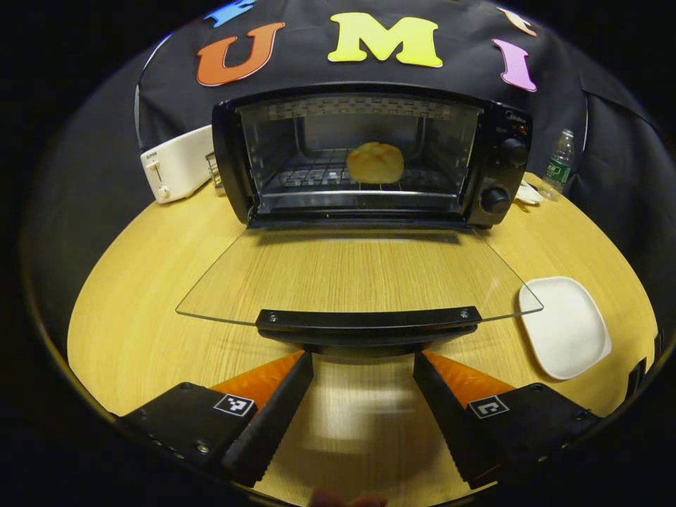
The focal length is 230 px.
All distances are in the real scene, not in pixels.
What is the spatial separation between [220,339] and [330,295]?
108 mm

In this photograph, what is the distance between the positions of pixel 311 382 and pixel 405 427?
0.075 meters

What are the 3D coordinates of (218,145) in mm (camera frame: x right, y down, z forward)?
(-127, -124, 182)

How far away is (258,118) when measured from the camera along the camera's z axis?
0.196 metres

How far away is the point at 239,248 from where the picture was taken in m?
0.247

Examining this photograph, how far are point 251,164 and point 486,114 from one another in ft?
0.787

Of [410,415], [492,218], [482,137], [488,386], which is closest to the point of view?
[488,386]

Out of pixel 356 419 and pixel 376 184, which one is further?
pixel 376 184

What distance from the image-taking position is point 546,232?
22.2cm

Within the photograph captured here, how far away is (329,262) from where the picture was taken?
216mm

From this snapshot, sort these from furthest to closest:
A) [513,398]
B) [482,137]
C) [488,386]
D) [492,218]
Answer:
[492,218] → [482,137] → [488,386] → [513,398]

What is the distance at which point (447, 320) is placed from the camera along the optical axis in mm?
107

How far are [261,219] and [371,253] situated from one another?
0.130 m

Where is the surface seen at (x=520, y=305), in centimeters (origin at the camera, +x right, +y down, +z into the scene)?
(15.8, 5.2, 14.5)

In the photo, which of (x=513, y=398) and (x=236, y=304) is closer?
(x=513, y=398)

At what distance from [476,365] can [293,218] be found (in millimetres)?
232

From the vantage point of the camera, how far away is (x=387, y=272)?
7.85 inches

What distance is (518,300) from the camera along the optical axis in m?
0.154

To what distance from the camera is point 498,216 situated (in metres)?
0.201

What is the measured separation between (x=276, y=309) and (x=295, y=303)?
0.018 metres

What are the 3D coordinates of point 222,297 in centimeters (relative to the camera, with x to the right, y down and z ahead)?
(-11.4, 4.7, 19.5)

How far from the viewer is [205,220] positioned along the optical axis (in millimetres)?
309

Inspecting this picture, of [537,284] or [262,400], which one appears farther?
[537,284]
